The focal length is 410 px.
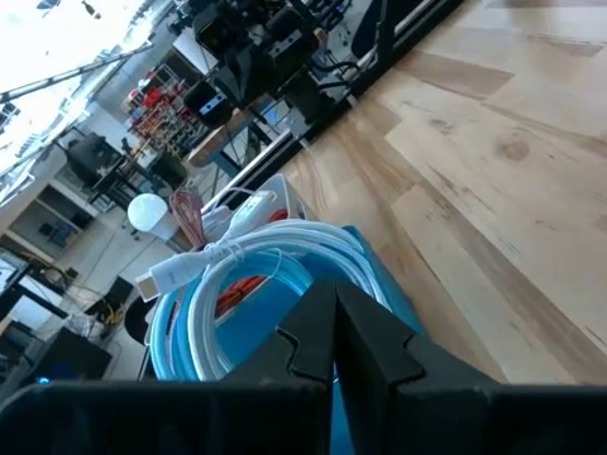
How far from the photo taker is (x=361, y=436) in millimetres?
77

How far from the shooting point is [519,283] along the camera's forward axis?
9.81 inches

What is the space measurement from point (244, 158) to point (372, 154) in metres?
1.619

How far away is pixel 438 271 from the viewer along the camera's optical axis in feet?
0.994

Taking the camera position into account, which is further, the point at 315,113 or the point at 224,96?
the point at 315,113

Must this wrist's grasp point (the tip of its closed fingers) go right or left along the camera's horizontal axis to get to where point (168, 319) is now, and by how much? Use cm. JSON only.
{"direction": "left", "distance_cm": 9.8}

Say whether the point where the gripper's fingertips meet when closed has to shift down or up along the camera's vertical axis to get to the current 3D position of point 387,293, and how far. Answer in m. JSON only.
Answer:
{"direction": "down", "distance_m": 0.022}

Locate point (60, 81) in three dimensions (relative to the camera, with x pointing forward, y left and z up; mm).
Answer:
(4784, 2864, 1718)

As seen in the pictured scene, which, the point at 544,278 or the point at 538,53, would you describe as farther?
the point at 538,53

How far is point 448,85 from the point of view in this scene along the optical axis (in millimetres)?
495

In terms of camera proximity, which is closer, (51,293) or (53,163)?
(51,293)

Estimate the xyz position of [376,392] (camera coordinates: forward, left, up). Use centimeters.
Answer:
(6.6, -1.2, -2.7)

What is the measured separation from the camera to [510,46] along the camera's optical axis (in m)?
0.453

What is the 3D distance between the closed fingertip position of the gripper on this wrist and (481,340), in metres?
0.170

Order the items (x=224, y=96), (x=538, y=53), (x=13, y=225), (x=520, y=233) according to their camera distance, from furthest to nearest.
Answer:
(x=13, y=225) → (x=224, y=96) → (x=538, y=53) → (x=520, y=233)

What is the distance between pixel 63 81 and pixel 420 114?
17.918 ft

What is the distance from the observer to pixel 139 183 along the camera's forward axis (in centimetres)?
536.5

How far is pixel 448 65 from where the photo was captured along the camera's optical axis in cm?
53.4

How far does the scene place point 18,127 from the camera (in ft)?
15.620

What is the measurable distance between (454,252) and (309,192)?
0.303 m

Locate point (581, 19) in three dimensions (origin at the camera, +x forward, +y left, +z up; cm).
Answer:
(38.9, -26.5, 19.9)

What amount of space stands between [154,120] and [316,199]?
5.250 meters

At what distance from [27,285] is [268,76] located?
467.4 cm

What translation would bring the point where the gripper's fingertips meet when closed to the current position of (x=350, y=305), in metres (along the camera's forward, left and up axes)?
(-0.023, 0.000, 0.004)

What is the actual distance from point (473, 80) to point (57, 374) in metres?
3.891

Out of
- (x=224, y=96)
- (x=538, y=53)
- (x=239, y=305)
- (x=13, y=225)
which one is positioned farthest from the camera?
(x=13, y=225)

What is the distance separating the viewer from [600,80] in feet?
1.039
